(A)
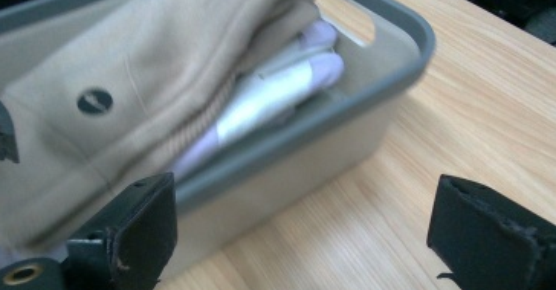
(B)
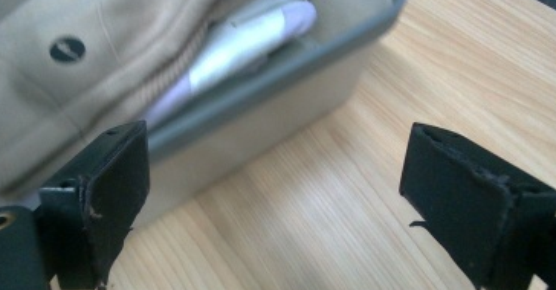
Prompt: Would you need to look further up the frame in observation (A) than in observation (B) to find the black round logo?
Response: no

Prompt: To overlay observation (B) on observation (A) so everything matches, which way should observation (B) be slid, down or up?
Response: down

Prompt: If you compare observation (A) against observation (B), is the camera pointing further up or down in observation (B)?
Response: down

